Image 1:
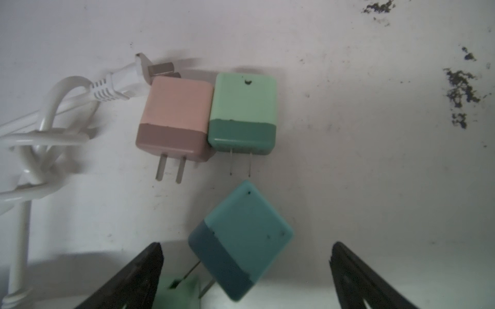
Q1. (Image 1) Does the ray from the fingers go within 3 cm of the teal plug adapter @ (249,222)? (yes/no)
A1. Yes

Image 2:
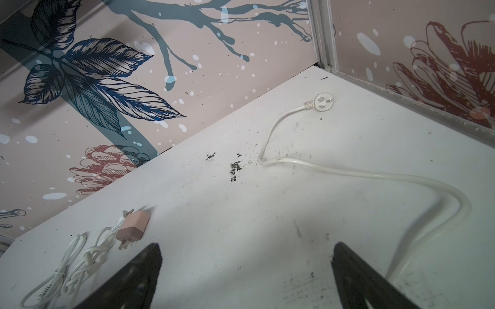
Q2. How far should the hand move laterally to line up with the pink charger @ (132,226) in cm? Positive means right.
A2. -20

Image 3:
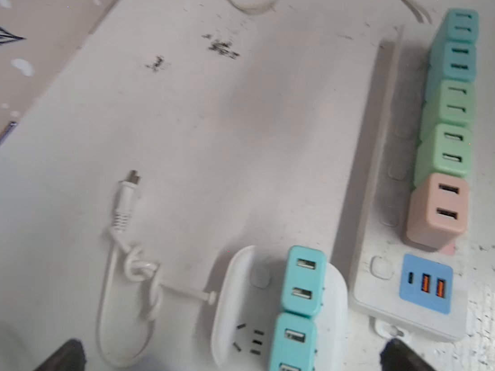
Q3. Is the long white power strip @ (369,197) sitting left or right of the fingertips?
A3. right

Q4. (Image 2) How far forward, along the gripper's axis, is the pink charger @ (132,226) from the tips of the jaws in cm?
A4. 16

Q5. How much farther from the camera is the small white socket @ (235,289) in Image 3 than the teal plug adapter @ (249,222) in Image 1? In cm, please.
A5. 15

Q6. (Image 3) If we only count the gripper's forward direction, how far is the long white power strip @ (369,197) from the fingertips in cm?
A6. 17

